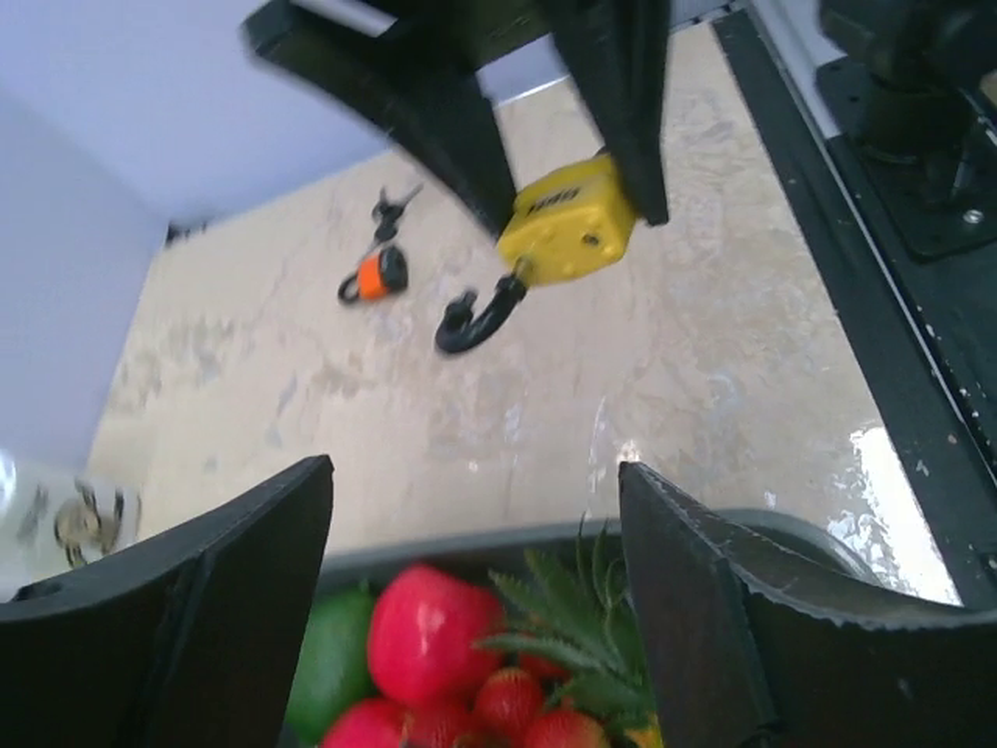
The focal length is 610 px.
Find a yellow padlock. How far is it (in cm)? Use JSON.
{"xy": [569, 229], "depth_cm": 20.1}
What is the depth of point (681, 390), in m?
0.40
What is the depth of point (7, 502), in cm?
45.2
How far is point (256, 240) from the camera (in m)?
0.70
